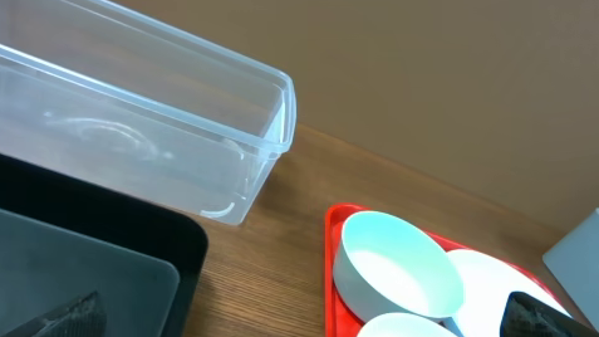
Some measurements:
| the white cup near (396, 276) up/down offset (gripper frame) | down 19.2 cm |
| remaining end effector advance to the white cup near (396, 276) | 23.5 cm |
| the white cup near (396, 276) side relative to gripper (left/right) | right |
